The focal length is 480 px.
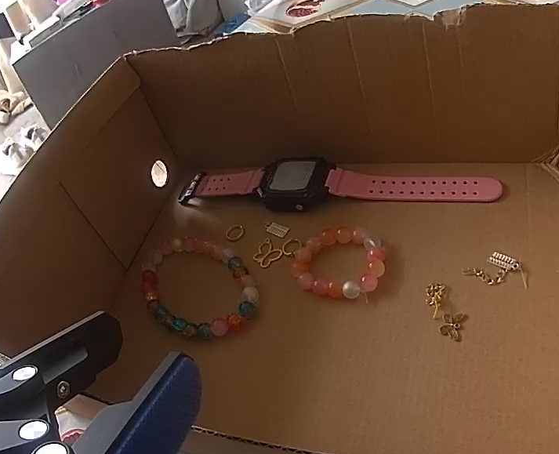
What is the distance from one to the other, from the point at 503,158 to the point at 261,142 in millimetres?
168

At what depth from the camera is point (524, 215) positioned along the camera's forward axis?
0.844 ft

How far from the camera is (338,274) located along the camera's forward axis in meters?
0.275

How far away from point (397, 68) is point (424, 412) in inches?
7.50

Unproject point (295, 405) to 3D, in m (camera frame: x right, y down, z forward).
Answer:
(0.005, 0.089, 0.232)

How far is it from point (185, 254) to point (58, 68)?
55.04 inches

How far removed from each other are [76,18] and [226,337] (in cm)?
149.1

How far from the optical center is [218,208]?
0.351m

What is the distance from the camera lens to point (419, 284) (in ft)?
0.829

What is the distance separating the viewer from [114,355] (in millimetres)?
160

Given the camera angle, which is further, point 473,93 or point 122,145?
point 122,145

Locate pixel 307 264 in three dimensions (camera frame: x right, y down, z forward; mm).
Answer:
(17, 22, 286)

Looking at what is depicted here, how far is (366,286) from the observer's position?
0.257 m

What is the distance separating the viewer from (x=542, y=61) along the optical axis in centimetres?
22.7

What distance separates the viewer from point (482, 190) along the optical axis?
0.276 metres

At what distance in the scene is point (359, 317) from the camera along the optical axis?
253mm

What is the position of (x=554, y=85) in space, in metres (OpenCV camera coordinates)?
(0.154, -0.083, 0.235)

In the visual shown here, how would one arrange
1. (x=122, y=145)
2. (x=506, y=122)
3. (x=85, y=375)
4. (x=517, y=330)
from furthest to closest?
1. (x=122, y=145)
2. (x=506, y=122)
3. (x=517, y=330)
4. (x=85, y=375)

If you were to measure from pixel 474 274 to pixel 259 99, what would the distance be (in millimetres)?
178

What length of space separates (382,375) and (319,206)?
127mm

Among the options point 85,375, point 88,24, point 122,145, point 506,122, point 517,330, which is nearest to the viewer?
point 85,375

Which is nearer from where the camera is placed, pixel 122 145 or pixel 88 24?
pixel 122 145
